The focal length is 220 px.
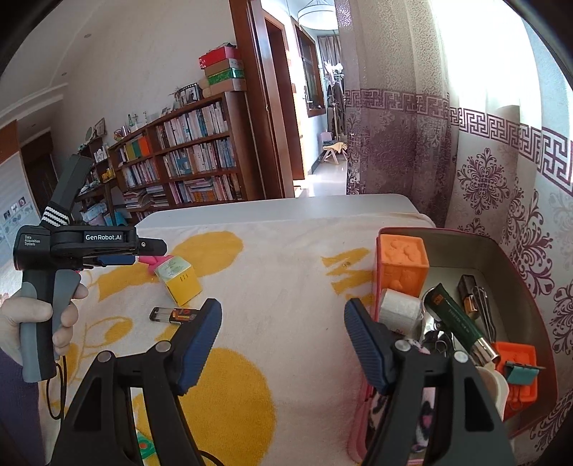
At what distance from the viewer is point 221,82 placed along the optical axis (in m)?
1.044

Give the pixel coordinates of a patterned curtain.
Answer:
(501, 179)

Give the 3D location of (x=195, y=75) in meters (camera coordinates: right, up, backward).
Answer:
(-0.631, 1.233, -1.155)

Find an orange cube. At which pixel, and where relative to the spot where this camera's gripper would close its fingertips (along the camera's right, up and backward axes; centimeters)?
(403, 262), offset (12.0, 1.9, -6.5)

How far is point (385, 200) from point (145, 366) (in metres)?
0.507

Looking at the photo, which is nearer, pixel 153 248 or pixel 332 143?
pixel 153 248

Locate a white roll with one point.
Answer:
[399, 312]

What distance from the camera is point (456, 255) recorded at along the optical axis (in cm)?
22.7

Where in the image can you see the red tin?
[501,247]

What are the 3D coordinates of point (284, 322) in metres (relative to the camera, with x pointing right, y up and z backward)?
(0.003, -0.083, -0.226)

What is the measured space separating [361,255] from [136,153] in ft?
7.144

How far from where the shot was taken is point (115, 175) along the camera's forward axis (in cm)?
175.6

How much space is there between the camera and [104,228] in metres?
0.141

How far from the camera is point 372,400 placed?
3.70 inches

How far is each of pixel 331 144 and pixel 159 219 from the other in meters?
3.249

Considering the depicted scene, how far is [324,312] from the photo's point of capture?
8.99 inches

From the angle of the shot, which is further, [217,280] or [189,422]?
[217,280]

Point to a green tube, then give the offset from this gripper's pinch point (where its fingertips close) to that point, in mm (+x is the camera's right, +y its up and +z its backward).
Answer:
[455,319], offset (152, -29, -11)

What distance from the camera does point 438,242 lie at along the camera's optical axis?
0.230 m

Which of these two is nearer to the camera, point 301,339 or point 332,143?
point 301,339

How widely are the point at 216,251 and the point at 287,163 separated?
55.34 inches

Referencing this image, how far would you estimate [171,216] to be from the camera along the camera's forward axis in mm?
593

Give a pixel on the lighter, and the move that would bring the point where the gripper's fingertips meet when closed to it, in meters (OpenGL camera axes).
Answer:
(174, 314), offset (-0.136, -0.051, -0.113)
